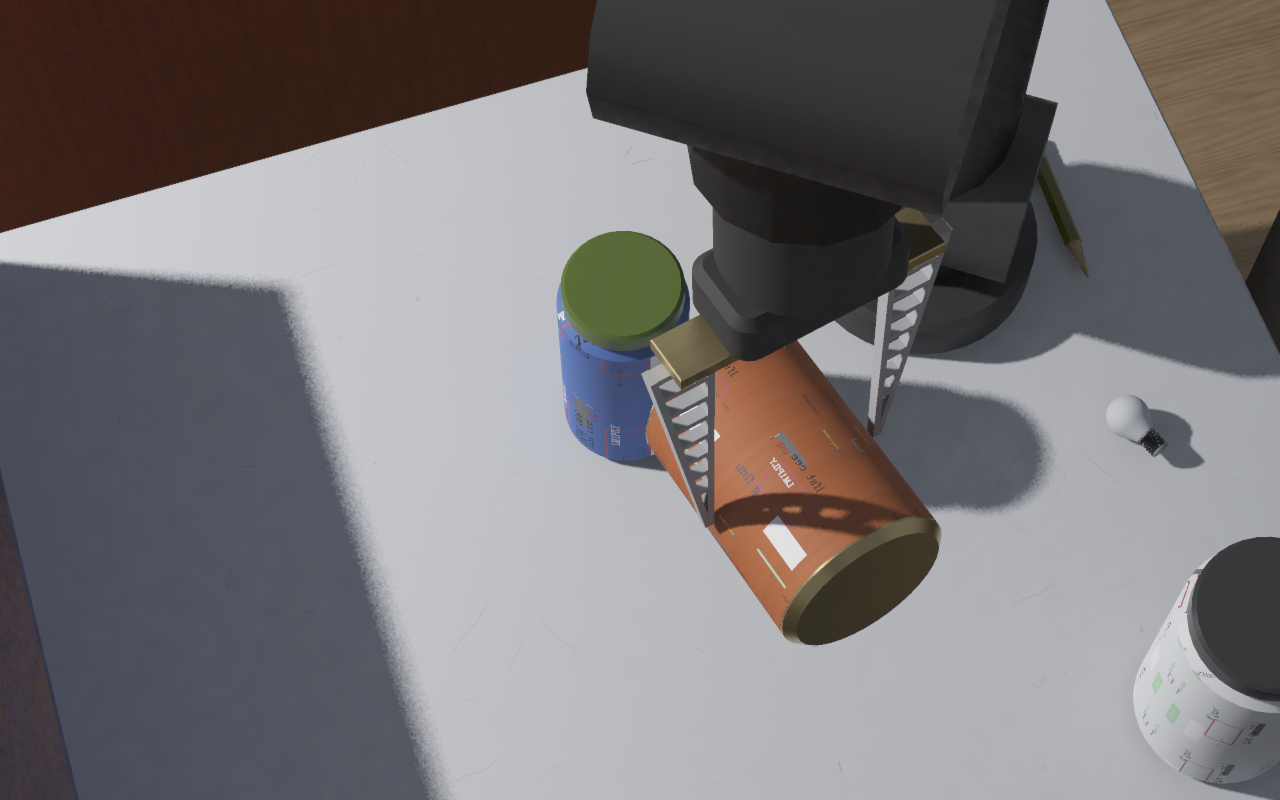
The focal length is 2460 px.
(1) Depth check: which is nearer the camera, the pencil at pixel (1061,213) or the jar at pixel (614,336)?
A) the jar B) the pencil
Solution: A
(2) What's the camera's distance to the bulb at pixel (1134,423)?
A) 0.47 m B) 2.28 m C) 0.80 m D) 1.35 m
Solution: D
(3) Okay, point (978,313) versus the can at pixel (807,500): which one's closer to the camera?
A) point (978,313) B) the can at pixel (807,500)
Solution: B
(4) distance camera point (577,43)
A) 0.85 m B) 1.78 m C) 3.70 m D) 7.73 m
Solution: B
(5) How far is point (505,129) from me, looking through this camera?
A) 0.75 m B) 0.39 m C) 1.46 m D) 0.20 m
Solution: C
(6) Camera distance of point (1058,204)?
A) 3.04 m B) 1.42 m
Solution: B
